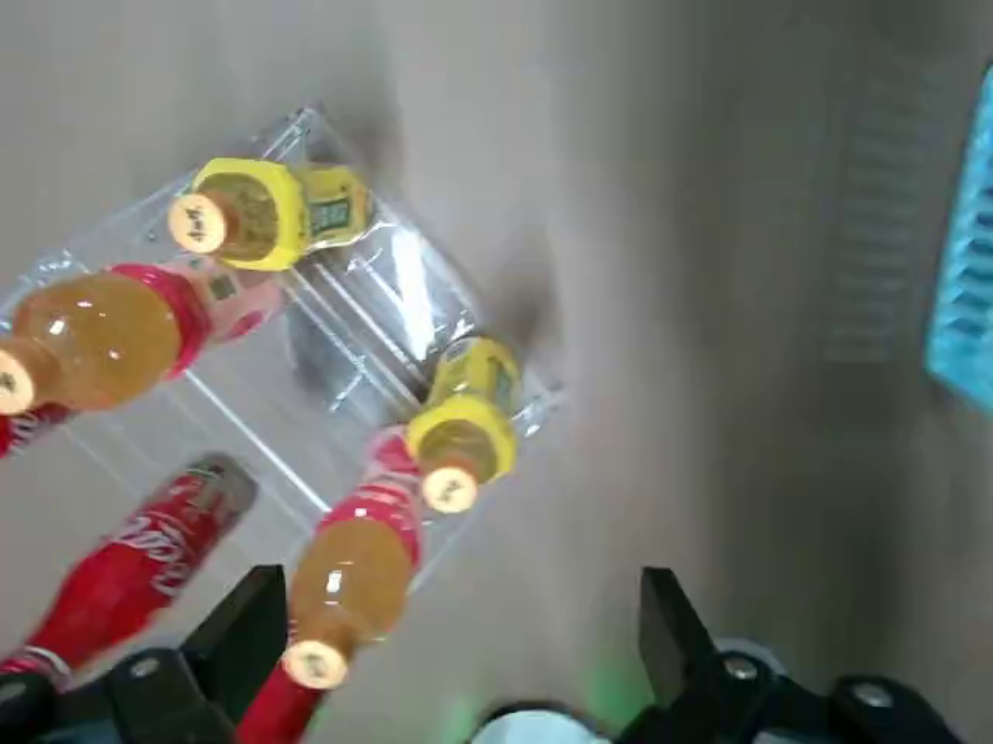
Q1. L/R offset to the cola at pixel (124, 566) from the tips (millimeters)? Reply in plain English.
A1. It comes to 183 millimeters left.

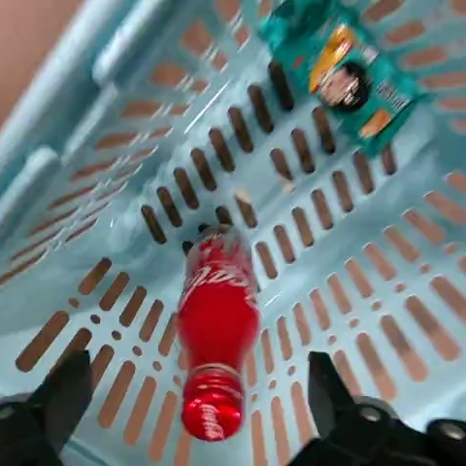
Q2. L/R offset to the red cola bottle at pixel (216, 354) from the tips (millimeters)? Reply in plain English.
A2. It comes to 5 millimeters right.

